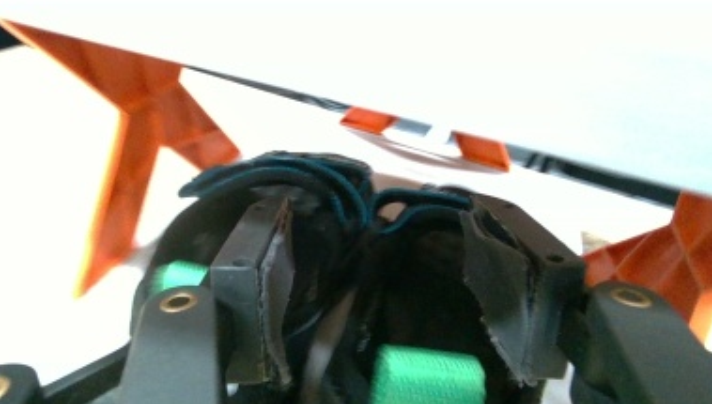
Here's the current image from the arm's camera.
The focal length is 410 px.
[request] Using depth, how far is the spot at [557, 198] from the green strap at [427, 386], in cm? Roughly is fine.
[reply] Estimated: 28 centimeters.
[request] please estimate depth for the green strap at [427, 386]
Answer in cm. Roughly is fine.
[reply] About 8 centimeters from the camera.
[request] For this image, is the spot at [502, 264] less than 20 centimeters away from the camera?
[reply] Yes.
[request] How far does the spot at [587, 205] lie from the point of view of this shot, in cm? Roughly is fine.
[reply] About 32 centimeters from the camera.
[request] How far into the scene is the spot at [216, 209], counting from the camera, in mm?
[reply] The spot at [216, 209] sits about 147 millimeters away.
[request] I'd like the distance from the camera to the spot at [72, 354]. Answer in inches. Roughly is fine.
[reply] About 7 inches.
